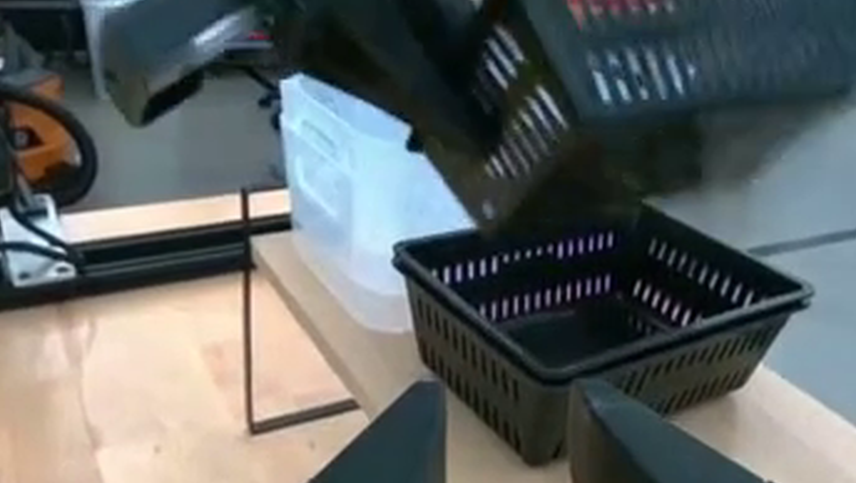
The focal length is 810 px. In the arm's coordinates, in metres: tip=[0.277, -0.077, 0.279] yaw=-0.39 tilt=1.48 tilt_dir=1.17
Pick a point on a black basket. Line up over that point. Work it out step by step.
Black basket: at (625, 302)
Where the gripper would land: below the picture
Gap right in the picture: about 0.101 m
Gap up in the picture: about 0.281 m
Picture right, in the arm's axes = (cos(yaw), sin(yaw)) = (cos(-0.39), sin(-0.39)) = (0.925, -0.380)
Picture up, in the arm's axes = (-sin(yaw), cos(yaw)) = (0.380, 0.925)
Move = gap right * picture right + gap up * picture up = 0.101 * (0.925, -0.380) + 0.281 * (0.380, 0.925) = (0.200, 0.222) m
Target = tip + move = (0.277, -0.077) + (0.200, 0.222) = (0.477, 0.145) m
Length of the move = sqrt(0.200^2 + 0.222^2) = 0.299 m
Lined up already (within 0.02 m)? 0.299 >= 0.02, so no
